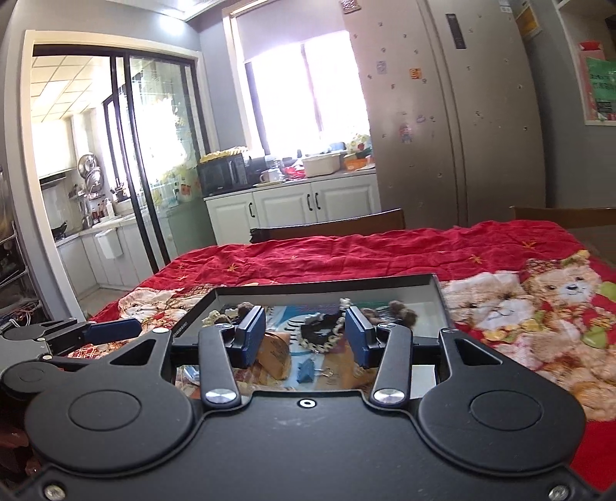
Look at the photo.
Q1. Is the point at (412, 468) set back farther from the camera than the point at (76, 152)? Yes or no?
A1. no

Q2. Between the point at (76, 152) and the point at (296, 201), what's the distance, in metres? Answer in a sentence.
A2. The real-world distance between the point at (76, 152) and the point at (296, 201) is approximately 3.36 metres.

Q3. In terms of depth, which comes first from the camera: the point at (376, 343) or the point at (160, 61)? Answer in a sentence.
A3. Of the point at (160, 61) and the point at (376, 343), the one nearer the lens is the point at (376, 343).

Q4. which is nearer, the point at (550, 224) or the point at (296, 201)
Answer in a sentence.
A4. Between the point at (550, 224) and the point at (296, 201), the lens is nearest to the point at (550, 224).

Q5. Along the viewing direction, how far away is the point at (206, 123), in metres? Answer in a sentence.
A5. The point at (206, 123) has a depth from the camera of 2.30 metres.

